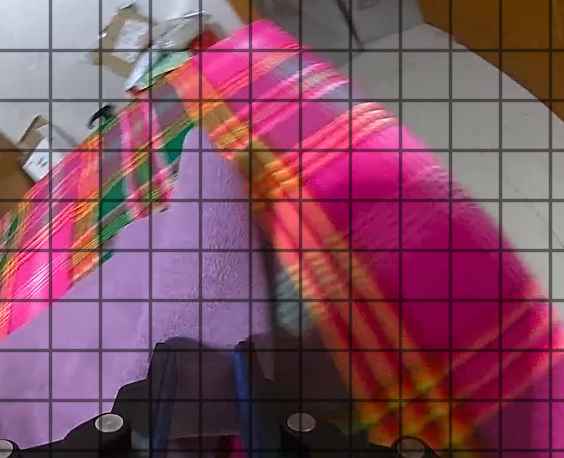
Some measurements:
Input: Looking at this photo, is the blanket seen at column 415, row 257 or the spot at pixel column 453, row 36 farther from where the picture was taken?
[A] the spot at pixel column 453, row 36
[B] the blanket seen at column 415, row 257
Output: [A] the spot at pixel column 453, row 36
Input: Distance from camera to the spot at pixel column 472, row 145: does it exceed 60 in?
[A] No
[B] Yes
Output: [A] No
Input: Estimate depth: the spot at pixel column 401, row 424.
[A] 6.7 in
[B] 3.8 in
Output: [B] 3.8 in
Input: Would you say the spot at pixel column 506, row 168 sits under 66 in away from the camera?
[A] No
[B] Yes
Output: [B] Yes
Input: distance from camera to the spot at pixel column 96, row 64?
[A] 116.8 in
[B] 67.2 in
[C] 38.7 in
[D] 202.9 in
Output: [C] 38.7 in
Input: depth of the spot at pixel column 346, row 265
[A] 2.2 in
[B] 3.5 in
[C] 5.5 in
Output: [C] 5.5 in
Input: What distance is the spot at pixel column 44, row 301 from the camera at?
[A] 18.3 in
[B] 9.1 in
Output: [B] 9.1 in
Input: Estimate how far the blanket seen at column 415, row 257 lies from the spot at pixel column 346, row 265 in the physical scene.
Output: 1.1 in
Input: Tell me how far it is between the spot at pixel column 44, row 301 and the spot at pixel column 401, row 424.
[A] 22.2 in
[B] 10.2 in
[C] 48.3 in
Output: [B] 10.2 in
